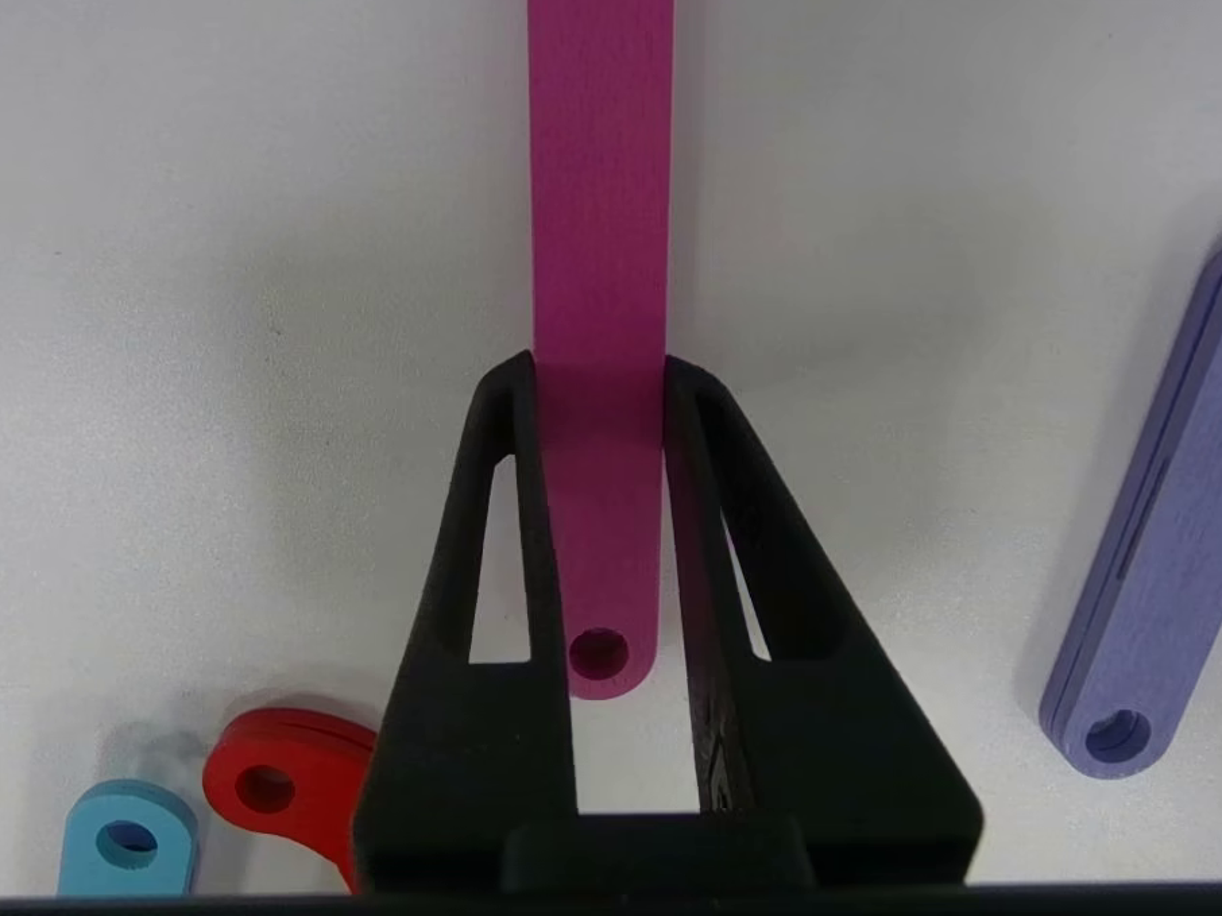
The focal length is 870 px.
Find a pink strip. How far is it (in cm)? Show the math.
Position in the image: (598, 385)
Edges: (534, 321), (665, 321)
Apparent span = 665 - 534 = 131 px
Physical span ≈ 1.6 cm
Depth = focal length × physical span / apparent span = 870 × 1.6 / 131 = 10.6 cm
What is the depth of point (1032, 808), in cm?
15.2
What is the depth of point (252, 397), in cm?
13.0
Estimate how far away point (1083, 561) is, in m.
0.138
